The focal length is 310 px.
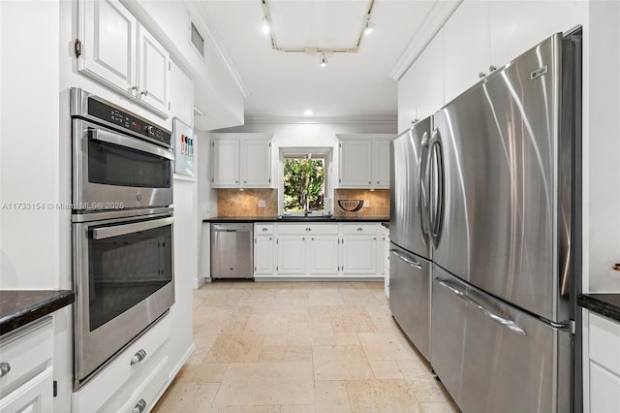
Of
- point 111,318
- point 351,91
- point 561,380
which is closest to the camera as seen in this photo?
point 561,380

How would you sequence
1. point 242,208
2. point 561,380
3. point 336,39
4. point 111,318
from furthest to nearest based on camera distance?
point 242,208, point 336,39, point 111,318, point 561,380

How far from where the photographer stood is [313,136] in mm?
5359

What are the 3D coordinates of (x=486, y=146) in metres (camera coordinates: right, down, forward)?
(0.83, -0.28, 1.44)

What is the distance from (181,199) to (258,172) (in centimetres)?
286

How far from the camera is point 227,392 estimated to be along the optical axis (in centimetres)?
198

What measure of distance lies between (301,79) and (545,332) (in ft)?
10.8

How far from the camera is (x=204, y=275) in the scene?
4.61 m

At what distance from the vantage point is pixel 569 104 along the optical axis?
41.9 inches

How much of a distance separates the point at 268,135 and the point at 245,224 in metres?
1.46

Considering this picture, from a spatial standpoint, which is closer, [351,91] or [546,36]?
[546,36]

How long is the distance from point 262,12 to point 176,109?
102 centimetres

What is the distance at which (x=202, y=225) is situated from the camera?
4590 millimetres

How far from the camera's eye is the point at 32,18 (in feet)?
3.39

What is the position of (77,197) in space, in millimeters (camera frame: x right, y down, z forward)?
(-848, -34, 1121)

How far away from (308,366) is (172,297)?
1.12 m

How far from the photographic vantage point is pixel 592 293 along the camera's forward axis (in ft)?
3.49

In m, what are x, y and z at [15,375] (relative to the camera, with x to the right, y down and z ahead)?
(-0.80, 0.46, 0.84)

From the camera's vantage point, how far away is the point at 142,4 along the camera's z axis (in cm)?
149

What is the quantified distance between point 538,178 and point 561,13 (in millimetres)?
631

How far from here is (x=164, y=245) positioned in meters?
1.79

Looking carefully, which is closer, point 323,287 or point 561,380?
point 561,380

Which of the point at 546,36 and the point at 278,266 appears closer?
the point at 546,36
